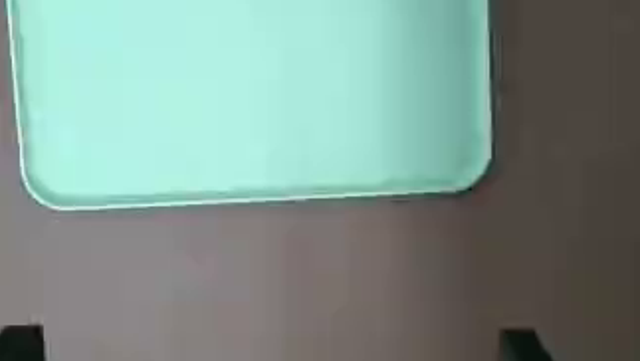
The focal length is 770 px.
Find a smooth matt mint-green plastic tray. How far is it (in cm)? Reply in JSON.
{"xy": [236, 30], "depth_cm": 62.5}
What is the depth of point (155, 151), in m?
0.633
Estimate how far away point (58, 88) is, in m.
0.626
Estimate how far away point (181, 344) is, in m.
0.650
